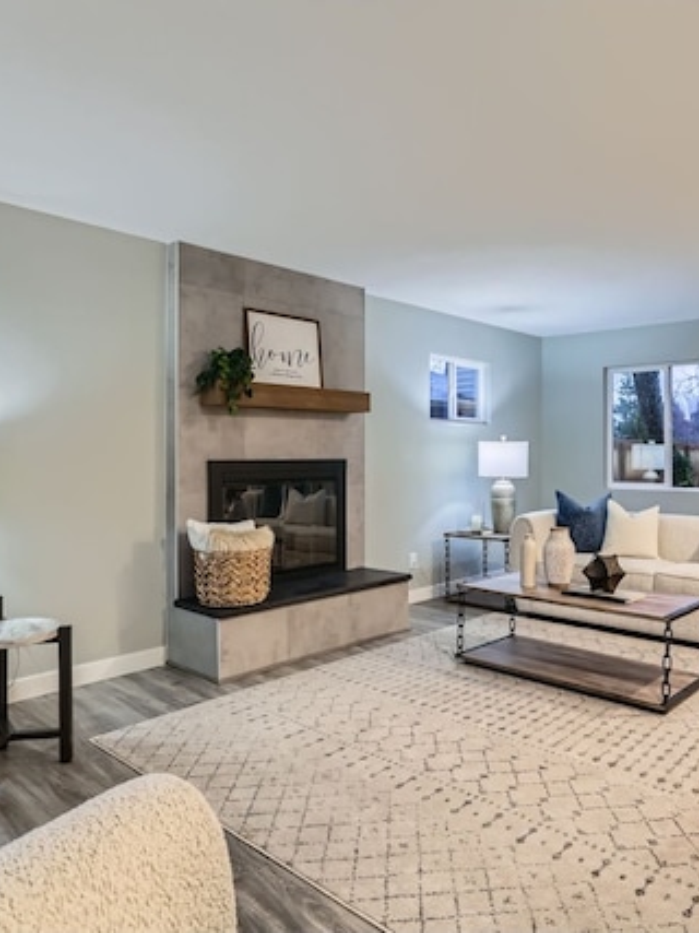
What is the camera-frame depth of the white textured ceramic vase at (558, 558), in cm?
404.3
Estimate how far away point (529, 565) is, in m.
3.982
